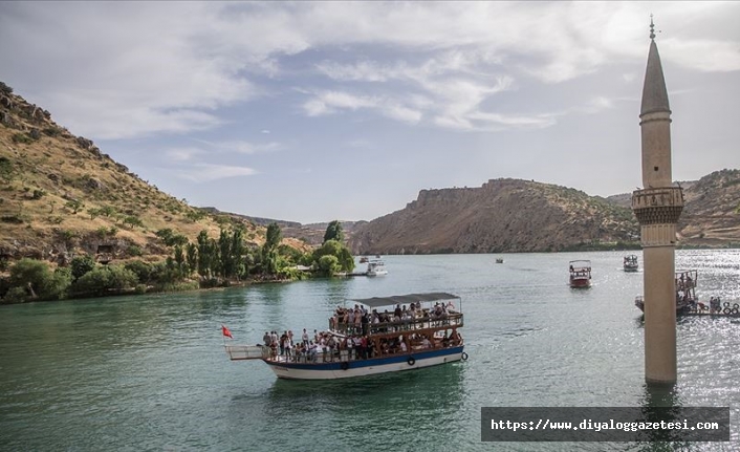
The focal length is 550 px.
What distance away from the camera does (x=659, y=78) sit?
29.0m

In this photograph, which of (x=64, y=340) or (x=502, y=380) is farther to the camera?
(x=64, y=340)

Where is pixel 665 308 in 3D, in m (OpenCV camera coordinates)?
(15.21, 4.27, 28.11)

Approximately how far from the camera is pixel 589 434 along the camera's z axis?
2636cm

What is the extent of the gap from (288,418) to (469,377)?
44.9ft

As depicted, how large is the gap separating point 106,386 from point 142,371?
4.10m

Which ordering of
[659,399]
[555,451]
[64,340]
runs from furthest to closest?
1. [64,340]
2. [659,399]
3. [555,451]

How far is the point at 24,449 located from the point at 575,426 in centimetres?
2722

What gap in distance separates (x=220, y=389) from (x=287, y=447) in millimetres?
11704

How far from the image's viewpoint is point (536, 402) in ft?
103

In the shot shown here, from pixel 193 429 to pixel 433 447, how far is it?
1271 centimetres

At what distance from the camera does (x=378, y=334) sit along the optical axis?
37.9 meters

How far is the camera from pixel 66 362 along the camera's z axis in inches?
1759

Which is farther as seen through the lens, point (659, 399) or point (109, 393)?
point (109, 393)

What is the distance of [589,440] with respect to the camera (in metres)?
25.6

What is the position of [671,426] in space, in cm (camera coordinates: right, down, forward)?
(1467, 974, 2653)

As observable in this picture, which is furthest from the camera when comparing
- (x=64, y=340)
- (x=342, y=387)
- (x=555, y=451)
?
(x=64, y=340)

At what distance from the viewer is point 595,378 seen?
35.6 metres

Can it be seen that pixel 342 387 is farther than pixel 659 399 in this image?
Yes

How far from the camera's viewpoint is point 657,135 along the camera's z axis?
93.9 ft

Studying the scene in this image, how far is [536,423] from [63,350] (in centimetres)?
4218

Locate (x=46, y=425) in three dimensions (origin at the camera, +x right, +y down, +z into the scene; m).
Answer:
(-17.71, 10.91, 29.86)

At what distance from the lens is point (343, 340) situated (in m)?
39.3
